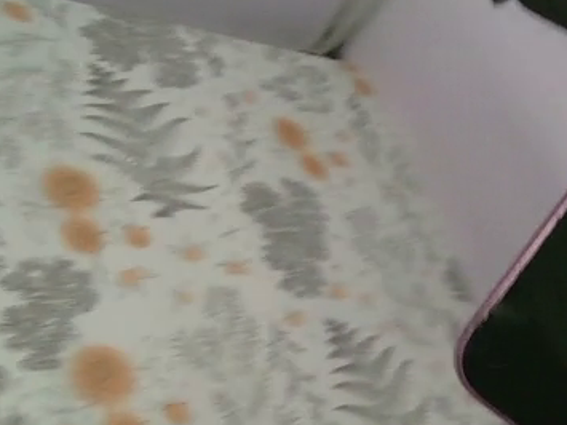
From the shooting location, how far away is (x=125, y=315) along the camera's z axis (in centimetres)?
47.7

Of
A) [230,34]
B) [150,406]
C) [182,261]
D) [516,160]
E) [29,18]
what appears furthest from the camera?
[230,34]

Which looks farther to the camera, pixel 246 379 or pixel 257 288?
pixel 257 288

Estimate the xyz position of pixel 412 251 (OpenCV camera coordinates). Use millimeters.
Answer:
(130, 39, 675)

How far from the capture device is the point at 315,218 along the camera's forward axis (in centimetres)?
63.2

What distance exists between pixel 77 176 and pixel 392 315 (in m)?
0.28

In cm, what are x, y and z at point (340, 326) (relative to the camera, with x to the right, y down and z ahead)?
(4.9, 9.6, 56.9)

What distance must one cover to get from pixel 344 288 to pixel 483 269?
0.17 m

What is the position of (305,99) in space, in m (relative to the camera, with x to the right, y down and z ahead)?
(0.026, -0.116, 0.733)

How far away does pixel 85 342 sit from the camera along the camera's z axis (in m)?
0.45

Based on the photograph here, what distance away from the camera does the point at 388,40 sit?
31.36 inches

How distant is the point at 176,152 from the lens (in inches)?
23.37

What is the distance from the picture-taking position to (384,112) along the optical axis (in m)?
0.80

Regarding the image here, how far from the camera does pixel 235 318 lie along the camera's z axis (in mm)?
521

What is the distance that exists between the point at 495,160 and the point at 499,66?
9.2 centimetres

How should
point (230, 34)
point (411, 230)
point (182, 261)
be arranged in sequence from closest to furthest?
point (182, 261)
point (411, 230)
point (230, 34)

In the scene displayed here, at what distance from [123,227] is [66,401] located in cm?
14.3

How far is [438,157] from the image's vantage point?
0.73 m

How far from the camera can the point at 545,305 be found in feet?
0.49

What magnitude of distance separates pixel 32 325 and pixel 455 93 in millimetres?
473

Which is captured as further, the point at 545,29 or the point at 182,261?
the point at 545,29

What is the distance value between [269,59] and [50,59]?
9.17 inches

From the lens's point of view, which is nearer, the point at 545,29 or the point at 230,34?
the point at 545,29
